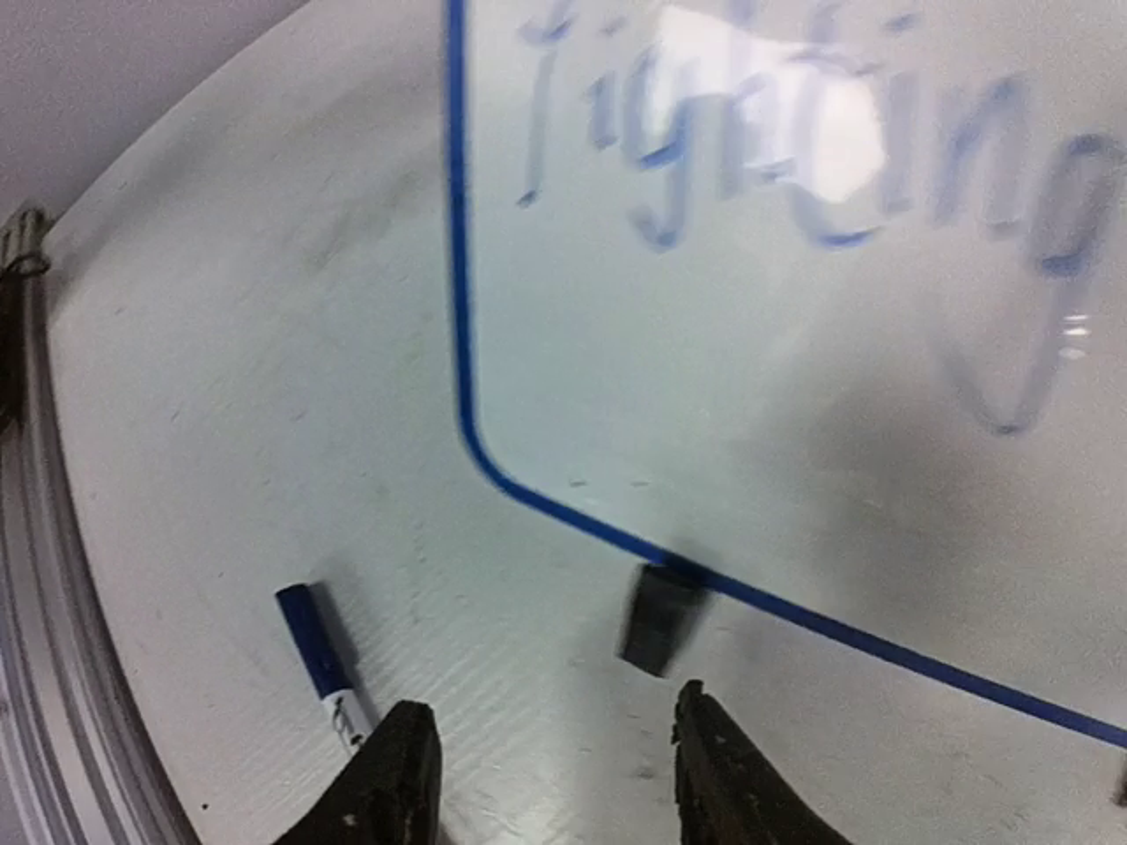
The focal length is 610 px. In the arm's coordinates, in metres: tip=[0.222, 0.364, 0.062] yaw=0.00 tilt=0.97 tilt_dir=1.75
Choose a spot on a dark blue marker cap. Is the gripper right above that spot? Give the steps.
Dark blue marker cap: at (294, 599)
Going straight down, the gripper lands at: (619, 720)
Offset right in the image ≈ -0.104 m
Offset up in the image ≈ 0.036 m
Image right, in the arm's axes = (cos(yaw), sin(yaw)) = (cos(0.00), sin(0.00)) = (1.000, 0.000)
Image up, in the arm's axes = (-sin(yaw), cos(yaw)) = (0.000, 1.000)
Move = offset right * image right + offset up * image up = -0.104 * (1.000, 0.000) + 0.036 * (0.000, 1.000) = (-0.104, 0.036) m
Target = tip + move = (0.222, 0.364) + (-0.104, 0.036) = (0.118, 0.400) m
Length of the move = sqrt((-0.104)^2 + 0.036^2) = 0.110 m
Lined up (within 0.02 m)? 0.110 >= 0.02, so no
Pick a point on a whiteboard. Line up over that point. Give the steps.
Whiteboard: at (796, 256)
Going straight down, the gripper lands at: (619, 720)
Offset right in the image ≈ 0.047 m
Offset up in the image ≈ 0.067 m
Image right, in the arm's axes = (cos(yaw), sin(yaw)) = (cos(0.00), sin(0.00)) = (1.000, 0.000)
Image up, in the arm's axes = (-sin(yaw), cos(yaw)) = (0.000, 1.000)
Move = offset right * image right + offset up * image up = 0.047 * (1.000, 0.000) + 0.067 * (0.000, 1.000) = (0.047, 0.067) m
Target = tip + move = (0.222, 0.364) + (0.047, 0.067) = (0.269, 0.431) m
Length of the move = sqrt(0.047^2 + 0.067^2) = 0.082 m
Lined up before moving (within 0.02 m)? 0.082 >= 0.02, so no
